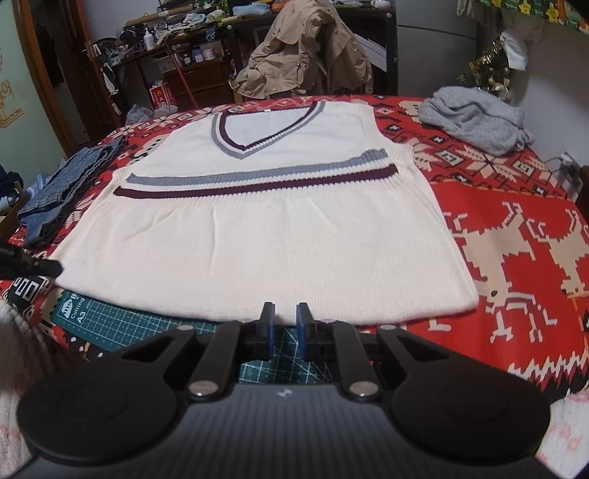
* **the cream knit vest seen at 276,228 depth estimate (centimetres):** 23.2
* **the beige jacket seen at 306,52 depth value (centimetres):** 86.9
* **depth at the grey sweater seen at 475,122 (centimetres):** 30.5
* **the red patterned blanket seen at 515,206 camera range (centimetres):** 21.4
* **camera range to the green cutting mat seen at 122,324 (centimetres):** 19.5
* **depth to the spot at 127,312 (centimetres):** 20.3
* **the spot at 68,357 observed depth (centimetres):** 18.2
